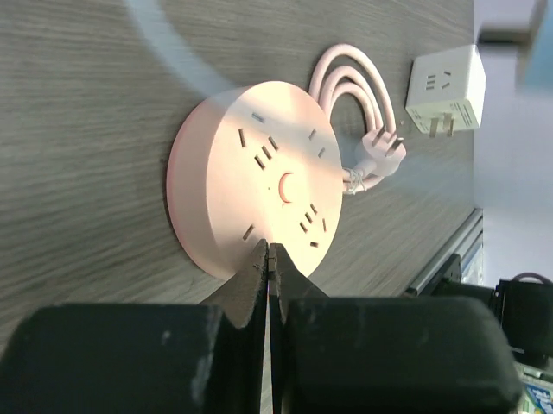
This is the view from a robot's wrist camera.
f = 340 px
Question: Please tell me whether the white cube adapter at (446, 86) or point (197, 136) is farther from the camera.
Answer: the white cube adapter at (446, 86)

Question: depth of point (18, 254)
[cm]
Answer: 10.8 centimeters

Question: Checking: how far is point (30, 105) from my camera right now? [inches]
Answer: 4.3 inches

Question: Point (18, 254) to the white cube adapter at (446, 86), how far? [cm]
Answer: 34.6 centimeters

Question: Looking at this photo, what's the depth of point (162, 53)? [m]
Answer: 0.143 meters

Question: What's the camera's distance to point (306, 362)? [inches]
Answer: 1.3 inches

